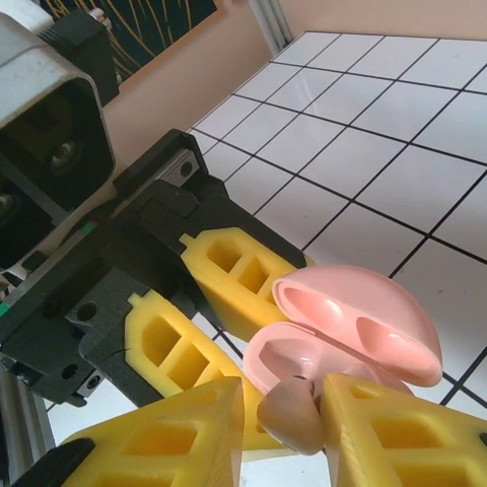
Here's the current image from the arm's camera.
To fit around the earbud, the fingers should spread 0.013 meters.
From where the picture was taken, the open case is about 0.103 meters away.
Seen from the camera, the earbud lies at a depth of 0.089 meters.
